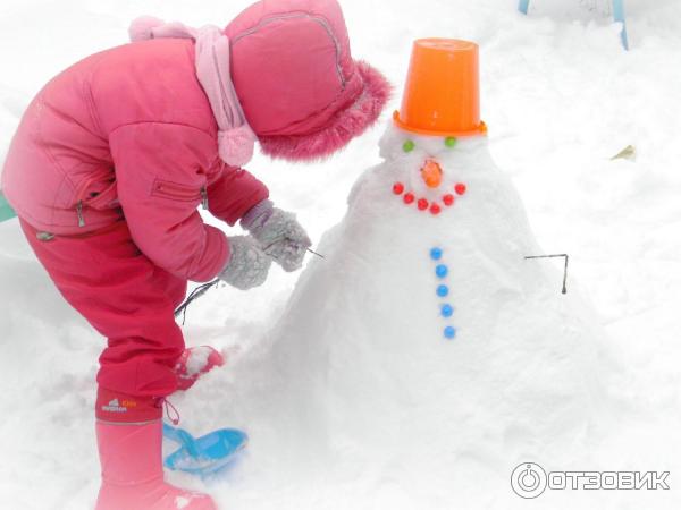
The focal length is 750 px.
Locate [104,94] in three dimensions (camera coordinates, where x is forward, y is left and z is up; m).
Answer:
(1.10, 0.34, 0.23)

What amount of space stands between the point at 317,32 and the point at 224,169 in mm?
393

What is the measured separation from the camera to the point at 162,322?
1.24 meters

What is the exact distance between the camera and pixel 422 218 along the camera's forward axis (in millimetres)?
1167

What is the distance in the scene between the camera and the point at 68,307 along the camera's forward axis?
5.16ft

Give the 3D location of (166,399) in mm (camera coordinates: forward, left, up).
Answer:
(1374, 318, -265)

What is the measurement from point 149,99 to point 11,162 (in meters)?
0.30

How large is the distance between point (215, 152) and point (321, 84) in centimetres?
19

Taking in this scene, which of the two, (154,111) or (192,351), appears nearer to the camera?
(154,111)

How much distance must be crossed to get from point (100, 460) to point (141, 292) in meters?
0.28

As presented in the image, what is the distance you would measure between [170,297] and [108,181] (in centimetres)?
27

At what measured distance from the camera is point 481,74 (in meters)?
2.77

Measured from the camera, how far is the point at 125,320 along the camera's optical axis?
120 centimetres

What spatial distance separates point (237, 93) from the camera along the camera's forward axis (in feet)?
3.55

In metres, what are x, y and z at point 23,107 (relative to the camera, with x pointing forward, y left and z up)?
(1.78, 0.75, 0.35)

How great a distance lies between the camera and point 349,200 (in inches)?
50.8

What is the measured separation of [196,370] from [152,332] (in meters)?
0.26

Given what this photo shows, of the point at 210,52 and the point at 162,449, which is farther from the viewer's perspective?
the point at 162,449

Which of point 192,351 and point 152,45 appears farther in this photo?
point 192,351

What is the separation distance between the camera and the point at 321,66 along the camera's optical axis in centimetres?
106

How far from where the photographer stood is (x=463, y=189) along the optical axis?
1.16m
